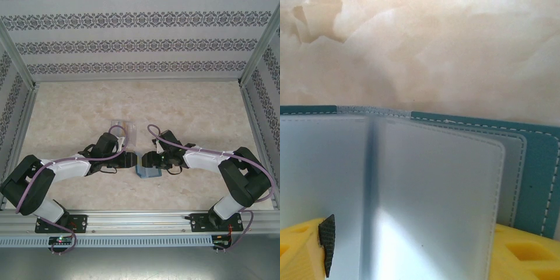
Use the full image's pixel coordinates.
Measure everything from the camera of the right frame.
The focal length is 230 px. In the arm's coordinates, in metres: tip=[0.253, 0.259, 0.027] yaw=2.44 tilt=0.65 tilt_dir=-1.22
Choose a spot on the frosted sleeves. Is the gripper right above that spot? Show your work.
Frosted sleeves: pixel (437, 192)
Spot straight below the gripper: (397, 229)
Error right in the image ≈ 0.019 m
Error up in the image ≈ 0.023 m
Image right, in the arm's axes = (cos(yaw), sin(yaw)) = (cos(2.44), sin(2.44)) = (-0.764, 0.645)
Image up, in the arm's axes = (-sin(yaw), cos(yaw)) = (-0.645, -0.764)
Move = error right · image right + error up · image up = 0.019 · (-0.764, 0.645) + 0.023 · (-0.645, -0.764) = (-0.029, -0.005) m
Goal = tip + move = (0.253, 0.259) + (-0.029, -0.005) = (0.224, 0.254) m
Length of the move = √((-0.029)² + (-0.005)²) = 0.029 m
Lined up (within 0.02 m)? 0.029 ≥ 0.02, so no
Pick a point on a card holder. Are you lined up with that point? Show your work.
Card holder: pixel (551, 175)
Spot straight below the gripper: (397, 229)
Error right in the image ≈ 0.050 m
Error up in the image ≈ 0.026 m
Image right, in the arm's axes = (cos(yaw), sin(yaw)) = (cos(2.44), sin(2.44)) = (-0.764, 0.645)
Image up, in the arm's axes = (-sin(yaw), cos(yaw)) = (-0.645, -0.764)
Move = error right · image right + error up · image up = 0.050 · (-0.764, 0.645) + 0.026 · (-0.645, -0.764) = (-0.055, 0.012) m
Goal = tip + move = (0.253, 0.259) + (-0.055, 0.012) = (0.198, 0.271) m
Length of the move = √((-0.055)² + 0.012²) = 0.056 m
Lined up (within 0.02 m)? 0.056 ≥ 0.02, so no
